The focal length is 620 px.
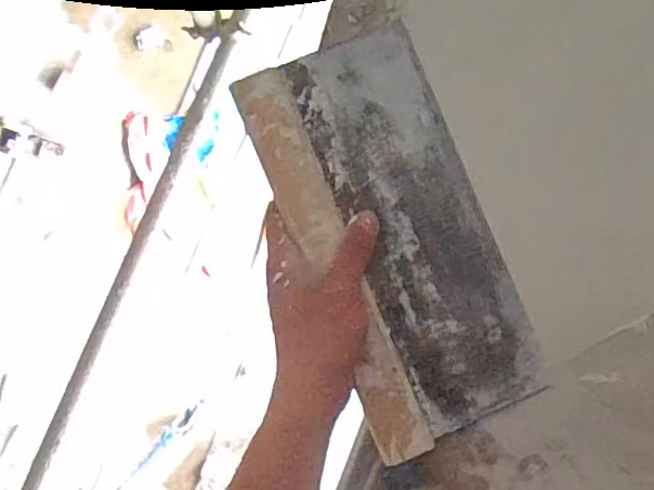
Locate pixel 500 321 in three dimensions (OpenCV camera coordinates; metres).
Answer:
(0.107, 0.047, 0.384)

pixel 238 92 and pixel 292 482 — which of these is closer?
pixel 292 482

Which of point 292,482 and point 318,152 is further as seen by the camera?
point 318,152

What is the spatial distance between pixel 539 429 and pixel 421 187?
6.73 inches

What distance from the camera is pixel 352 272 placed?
35.2cm

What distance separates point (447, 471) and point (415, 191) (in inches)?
6.88

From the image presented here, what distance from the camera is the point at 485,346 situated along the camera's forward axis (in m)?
0.38

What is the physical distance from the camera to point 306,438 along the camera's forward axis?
1.106 ft

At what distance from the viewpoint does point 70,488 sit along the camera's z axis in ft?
7.51

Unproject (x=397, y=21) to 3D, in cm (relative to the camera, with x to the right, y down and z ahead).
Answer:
(4.5, -14.1, 39.1)

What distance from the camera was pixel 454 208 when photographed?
386mm

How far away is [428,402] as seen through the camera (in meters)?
0.38

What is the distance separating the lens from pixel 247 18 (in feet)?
4.39

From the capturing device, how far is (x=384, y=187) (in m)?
0.39

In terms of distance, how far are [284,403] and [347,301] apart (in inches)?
2.55

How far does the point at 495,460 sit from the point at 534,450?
26 mm

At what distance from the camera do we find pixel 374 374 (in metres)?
0.38

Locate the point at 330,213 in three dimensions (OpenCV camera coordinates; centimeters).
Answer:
(0.2, -2.0, 38.1)

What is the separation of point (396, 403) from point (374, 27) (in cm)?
23.3

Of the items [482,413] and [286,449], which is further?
[482,413]

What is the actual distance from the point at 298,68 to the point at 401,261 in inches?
5.36
